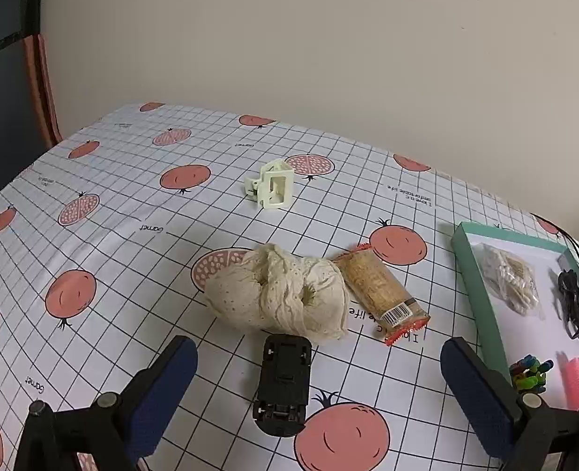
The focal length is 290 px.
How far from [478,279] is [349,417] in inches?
7.17

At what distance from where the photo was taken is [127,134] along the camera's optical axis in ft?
1.551

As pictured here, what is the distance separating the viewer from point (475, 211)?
0.363 m

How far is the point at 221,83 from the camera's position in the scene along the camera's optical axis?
21.41 inches

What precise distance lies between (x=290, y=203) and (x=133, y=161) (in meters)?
0.270

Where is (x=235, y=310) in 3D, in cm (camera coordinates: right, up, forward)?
(-3.9, -5.2, 19.6)

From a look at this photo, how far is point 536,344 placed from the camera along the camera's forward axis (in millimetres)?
206

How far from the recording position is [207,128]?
0.482 m

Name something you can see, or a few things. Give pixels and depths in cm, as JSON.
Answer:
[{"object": "box", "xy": [476, 291], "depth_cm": 24.0}, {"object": "snack bar", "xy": [380, 295], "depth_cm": 22.3}, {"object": "small black toy car", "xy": [284, 385], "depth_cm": 17.0}, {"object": "crumpled cream cloth", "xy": [277, 293], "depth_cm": 19.8}]

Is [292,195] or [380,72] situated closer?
[292,195]

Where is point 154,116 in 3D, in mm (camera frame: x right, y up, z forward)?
(-289, 253, 528)

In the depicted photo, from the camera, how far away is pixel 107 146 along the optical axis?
1.449ft

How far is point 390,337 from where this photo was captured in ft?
0.676

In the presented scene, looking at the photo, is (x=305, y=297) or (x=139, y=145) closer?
(x=305, y=297)

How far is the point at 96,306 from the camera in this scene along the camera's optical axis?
0.223 m

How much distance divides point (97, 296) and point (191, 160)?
242mm

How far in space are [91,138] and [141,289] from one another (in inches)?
17.61

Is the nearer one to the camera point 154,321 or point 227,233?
point 154,321
